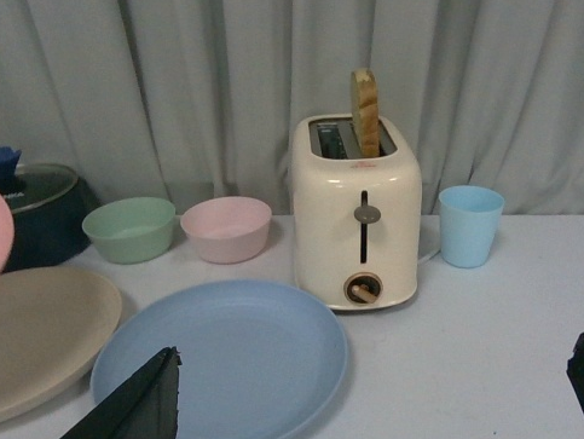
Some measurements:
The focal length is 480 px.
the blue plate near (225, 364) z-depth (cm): 45.1
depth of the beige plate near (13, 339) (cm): 50.0
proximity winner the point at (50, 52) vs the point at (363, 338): point at (363, 338)
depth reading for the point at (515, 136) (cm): 62.0
